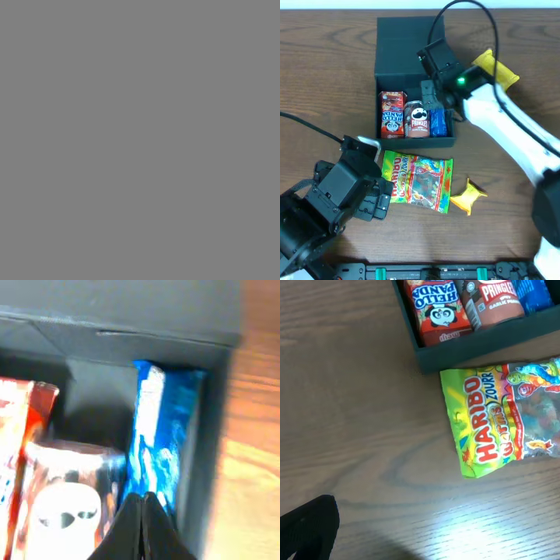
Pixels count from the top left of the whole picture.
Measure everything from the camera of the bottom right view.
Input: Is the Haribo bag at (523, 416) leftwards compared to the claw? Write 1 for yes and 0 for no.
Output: 0
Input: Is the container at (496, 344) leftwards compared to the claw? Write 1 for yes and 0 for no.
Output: 0
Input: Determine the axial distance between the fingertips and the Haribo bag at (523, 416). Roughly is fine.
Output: 20 centimeters
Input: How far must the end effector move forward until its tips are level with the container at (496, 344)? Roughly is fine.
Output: 26 centimeters
